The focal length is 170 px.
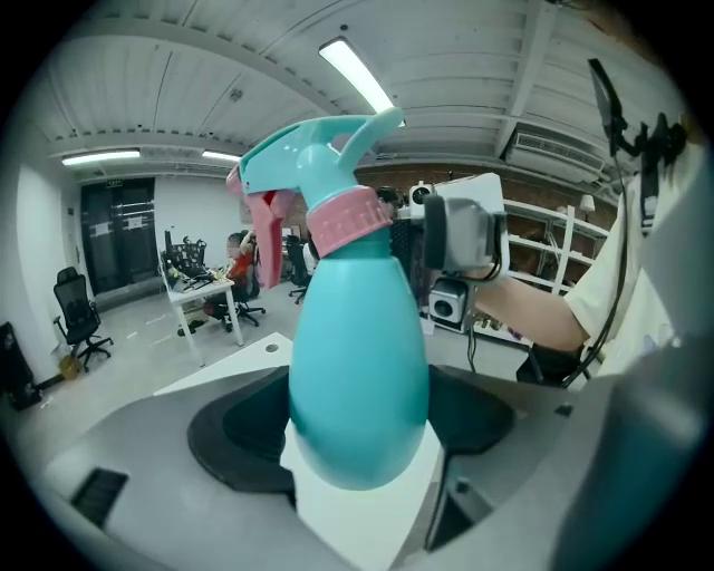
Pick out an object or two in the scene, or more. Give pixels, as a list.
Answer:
- spray bottle (358,367)

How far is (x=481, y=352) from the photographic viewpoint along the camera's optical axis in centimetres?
185.2

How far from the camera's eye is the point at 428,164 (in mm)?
2495

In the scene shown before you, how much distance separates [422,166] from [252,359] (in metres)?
3.526

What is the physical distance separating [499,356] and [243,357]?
107.94 inches

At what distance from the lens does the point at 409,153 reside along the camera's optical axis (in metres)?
2.454

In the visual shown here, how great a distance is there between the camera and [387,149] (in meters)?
2.729

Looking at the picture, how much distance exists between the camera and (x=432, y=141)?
221.7cm

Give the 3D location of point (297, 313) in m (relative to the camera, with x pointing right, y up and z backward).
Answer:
(-0.931, -0.465, -2.574)

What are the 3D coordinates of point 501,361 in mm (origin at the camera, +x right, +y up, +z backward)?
(1876, -999, -1661)

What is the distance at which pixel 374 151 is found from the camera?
2.640 metres

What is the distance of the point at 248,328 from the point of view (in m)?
2.048

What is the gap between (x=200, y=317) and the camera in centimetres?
194.1
